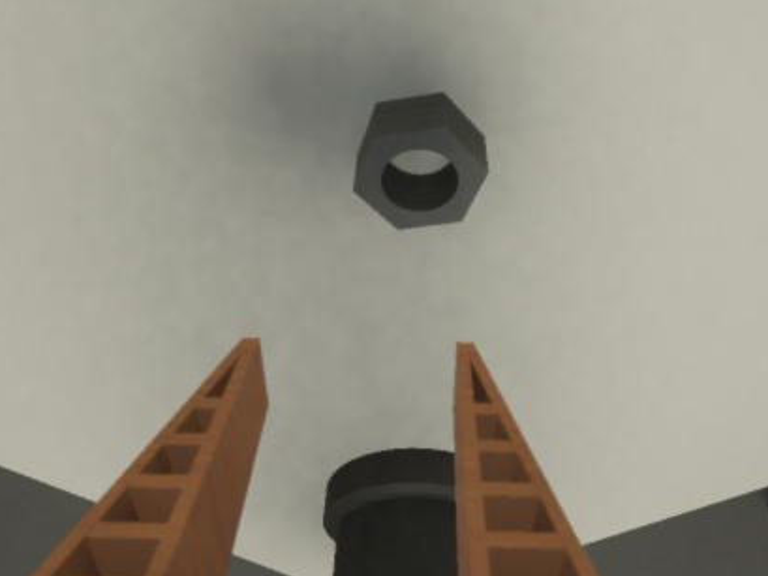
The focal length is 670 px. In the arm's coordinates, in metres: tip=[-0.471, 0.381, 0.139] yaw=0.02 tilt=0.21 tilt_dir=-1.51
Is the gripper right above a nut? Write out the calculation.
Nut: pixel (429, 190)
Going straight down, the gripper lands at: (384, 78)
Gap right in the picture ~ 0.012 m
Gap up in the picture ~ -0.031 m
Picture right, in the arm's axes = (cos(yaw), sin(yaw)) = (cos(0.02), sin(0.02)) = (1.000, 0.020)
Picture up, in the arm's axes = (-sin(yaw), cos(yaw)) = (-0.020, 1.000)
Move = gap right * picture right + gap up * picture up = 0.012 * (1.000, 0.020) + (-0.031) * (-0.020, 1.000) = (0.013, -0.031) m
New position = tip + move = (-0.471, 0.381) + (0.013, -0.031) = (-0.458, 0.350) m
Length of the move = sqrt(0.013**2 + (-0.031)**2) = 0.034 m
Lined up (within 0.02 m)? 0.034 >= 0.02, so no
